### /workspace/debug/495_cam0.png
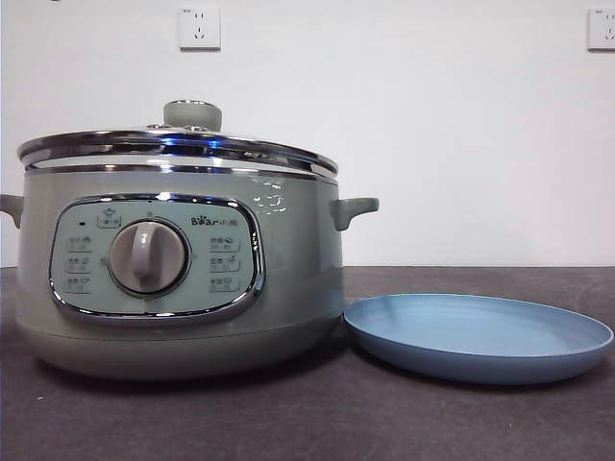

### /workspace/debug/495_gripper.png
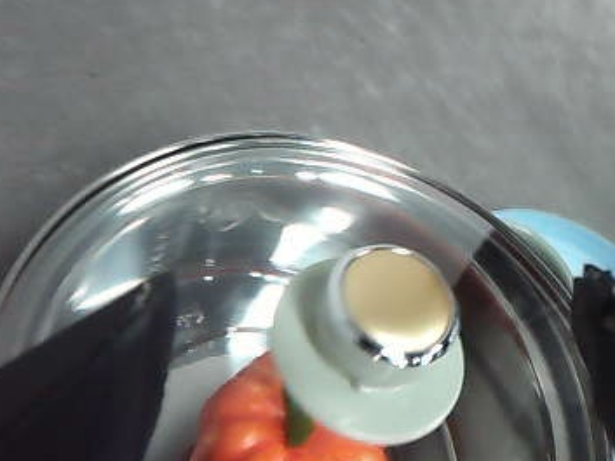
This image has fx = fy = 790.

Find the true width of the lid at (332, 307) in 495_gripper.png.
6.0 centimeters

